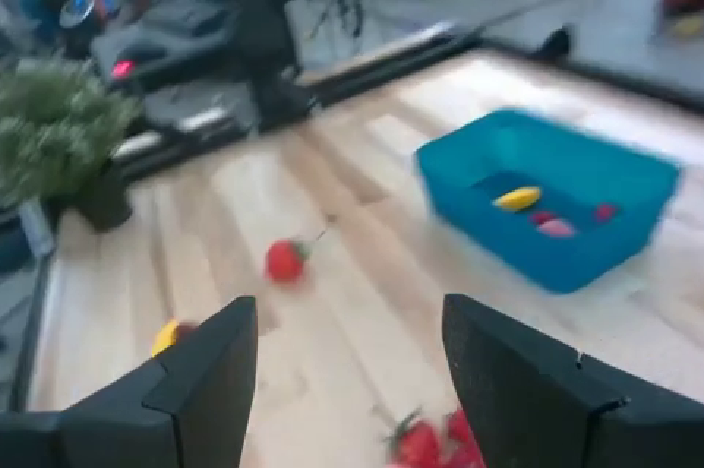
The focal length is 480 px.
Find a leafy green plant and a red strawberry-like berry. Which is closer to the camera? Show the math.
Leafy green plant: at (43, 141), depth ≈ 49.4 cm
Red strawberry-like berry: at (286, 256), depth ≈ 44.6 cm
Depths: 44.6 < 49.4
Closer to the camera: red strawberry-like berry
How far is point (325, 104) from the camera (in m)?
0.765
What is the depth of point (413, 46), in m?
0.843
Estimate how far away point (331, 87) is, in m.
0.789
